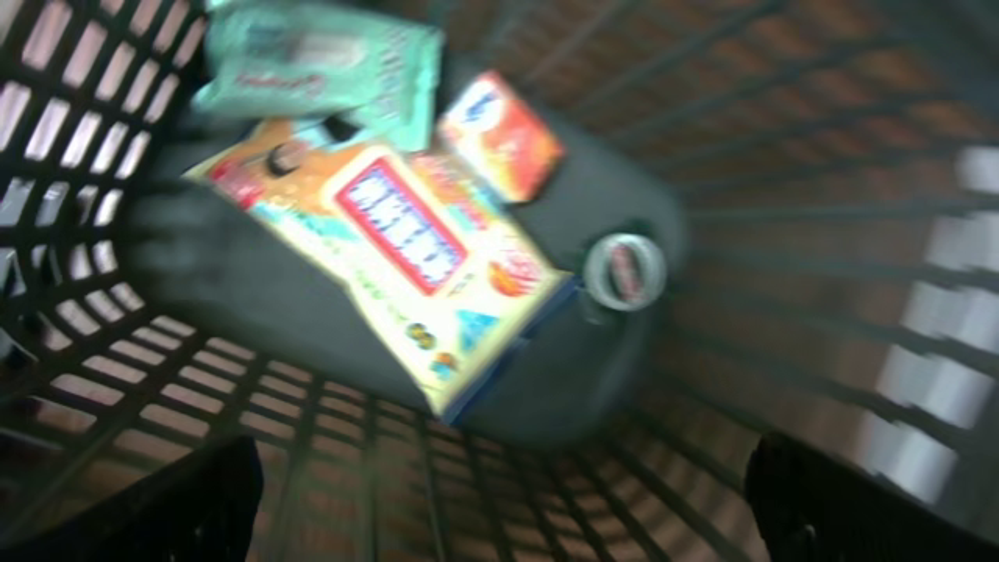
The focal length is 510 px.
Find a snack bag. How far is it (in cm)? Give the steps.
Position in the image: (494, 131)
Edge pixels: (461, 97), (543, 180)
Apparent span = √((543 - 461)² + (180 - 97)²) = 117 px
True span ≈ 7.6 cm
Depth = focal length · true span / apparent span = 510 · 7.6 / 117 = 33.1 cm
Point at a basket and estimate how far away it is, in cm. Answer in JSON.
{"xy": [803, 108], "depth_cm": 23.1}
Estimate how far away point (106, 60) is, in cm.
22.5
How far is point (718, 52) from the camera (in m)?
0.22
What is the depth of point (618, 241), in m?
0.37
